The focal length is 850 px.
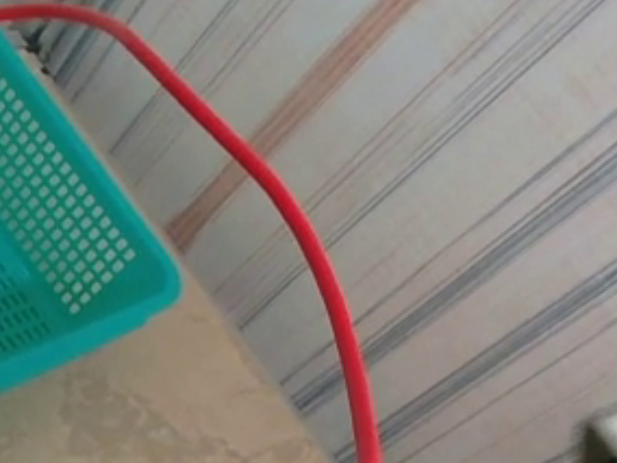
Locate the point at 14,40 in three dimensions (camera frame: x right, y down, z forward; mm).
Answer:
(-308, -198, 911)

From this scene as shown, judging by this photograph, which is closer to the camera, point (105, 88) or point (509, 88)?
point (509, 88)

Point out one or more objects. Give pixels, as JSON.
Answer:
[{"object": "red cable", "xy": [350, 364]}]

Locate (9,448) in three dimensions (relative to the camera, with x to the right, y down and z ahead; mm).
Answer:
(-208, 151, 575)

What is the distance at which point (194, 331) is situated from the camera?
30.75 inches

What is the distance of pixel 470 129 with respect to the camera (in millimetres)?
746

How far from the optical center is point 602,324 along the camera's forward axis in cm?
71.8

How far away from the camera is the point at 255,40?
83.0 centimetres

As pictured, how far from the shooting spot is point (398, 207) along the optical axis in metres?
0.790

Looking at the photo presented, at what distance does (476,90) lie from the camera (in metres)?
0.737

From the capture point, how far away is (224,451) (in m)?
0.710

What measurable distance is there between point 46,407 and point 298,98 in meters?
0.373

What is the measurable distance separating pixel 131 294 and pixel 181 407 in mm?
122

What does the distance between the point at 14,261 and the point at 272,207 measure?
10.70 inches

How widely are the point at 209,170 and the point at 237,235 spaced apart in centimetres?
7.2

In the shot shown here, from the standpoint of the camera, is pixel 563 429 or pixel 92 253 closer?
pixel 92 253

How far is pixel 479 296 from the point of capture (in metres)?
0.767
